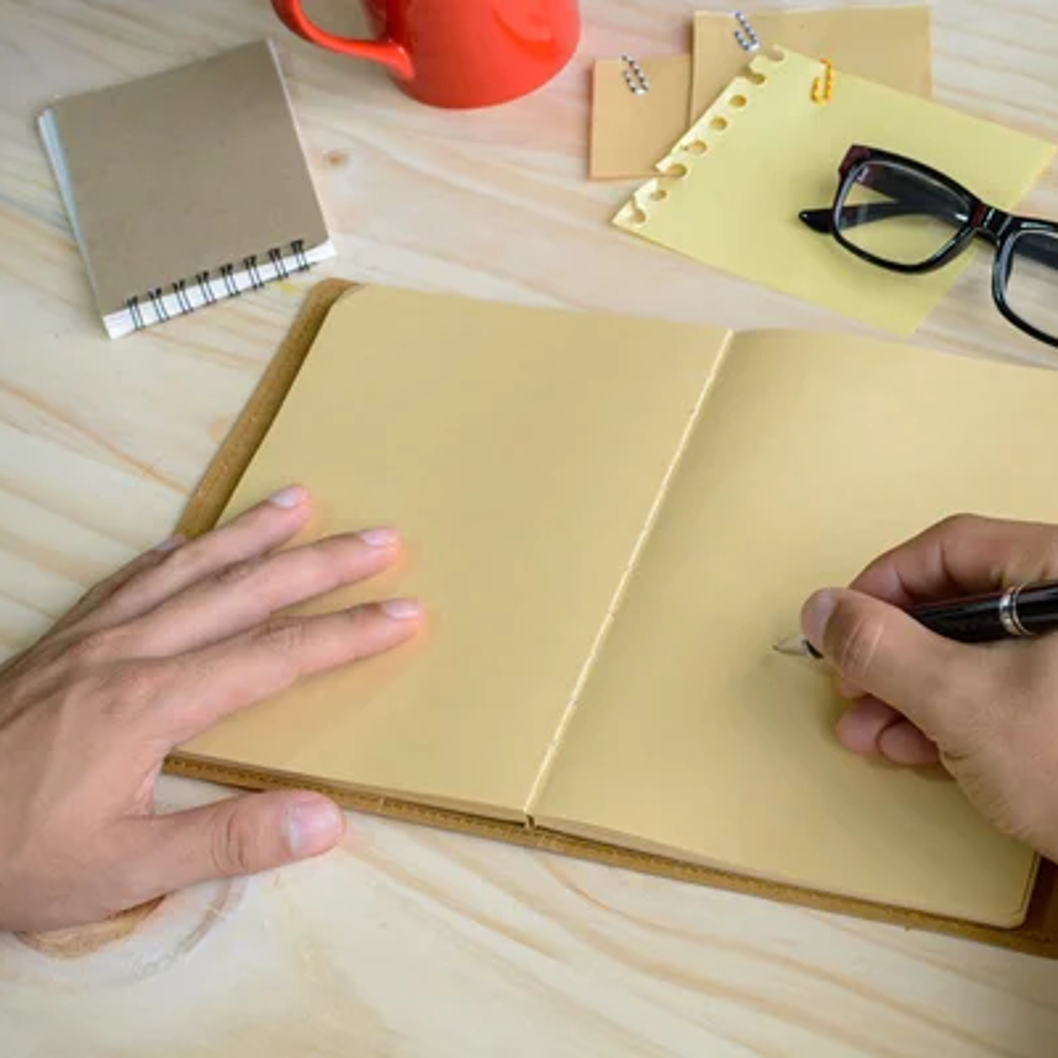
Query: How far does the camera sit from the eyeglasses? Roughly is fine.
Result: The depth is 84 centimeters.
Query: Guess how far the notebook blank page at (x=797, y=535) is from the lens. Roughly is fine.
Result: 76 centimeters or so.
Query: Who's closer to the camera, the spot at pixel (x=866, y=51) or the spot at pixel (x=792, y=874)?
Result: I'd say the spot at pixel (x=792, y=874).
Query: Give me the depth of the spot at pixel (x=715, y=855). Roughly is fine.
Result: Depth: 71 centimeters.
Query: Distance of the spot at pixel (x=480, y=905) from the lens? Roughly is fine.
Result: It's about 72 centimeters away.
